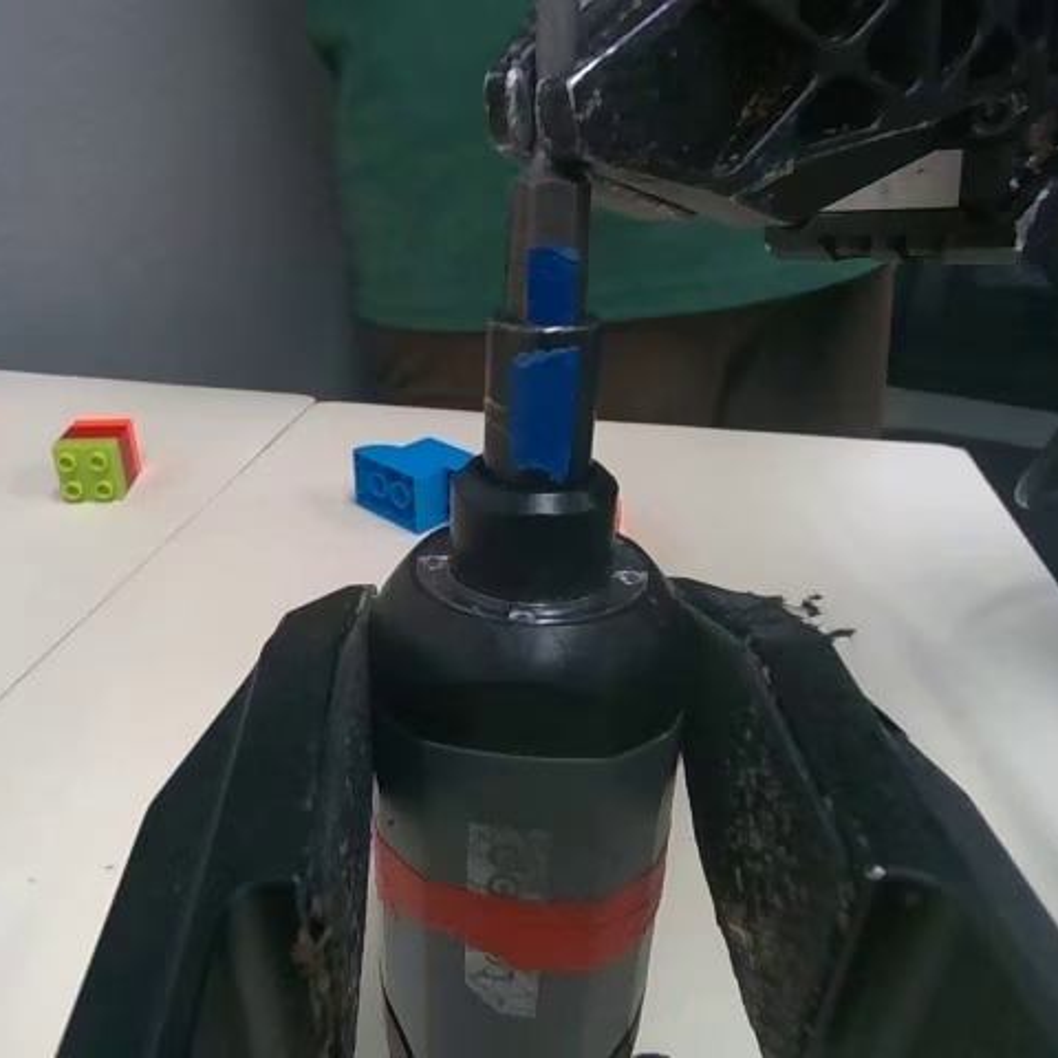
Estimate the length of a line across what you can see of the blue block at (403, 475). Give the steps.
Real size ≈ 4.1 cm
Endpoints: (387, 519), (417, 441)
Size in the image = √((417 - 387)² + (519 - 441)²) = 84 px
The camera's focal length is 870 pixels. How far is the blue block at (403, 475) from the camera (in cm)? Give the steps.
Distance = focal length × real size / size in the image = 870 × 4.1 / 84 = 42.5 cm
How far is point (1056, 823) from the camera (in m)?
0.252
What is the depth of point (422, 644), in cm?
8.3
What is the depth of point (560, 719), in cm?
7.8
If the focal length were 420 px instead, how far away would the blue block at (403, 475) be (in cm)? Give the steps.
Distance = focal length × real size / size in the image = 420 × 4.1 / 84 = 20.5 cm
